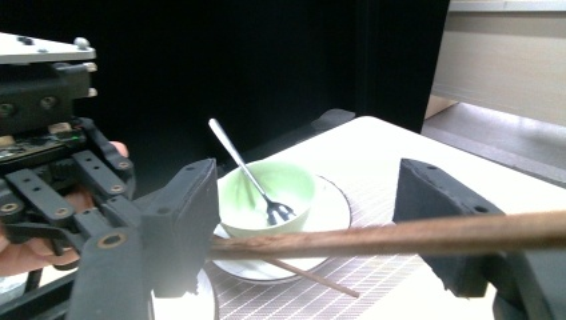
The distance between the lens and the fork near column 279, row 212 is 1ft.
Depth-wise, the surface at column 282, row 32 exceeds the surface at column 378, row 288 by 4ft.
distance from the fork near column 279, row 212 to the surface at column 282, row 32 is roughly 4ft
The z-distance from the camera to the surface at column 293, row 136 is 6ft.
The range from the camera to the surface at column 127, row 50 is 3ft.
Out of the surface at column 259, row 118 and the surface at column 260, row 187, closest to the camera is the surface at column 260, row 187.
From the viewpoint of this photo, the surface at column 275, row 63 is 5ft away.
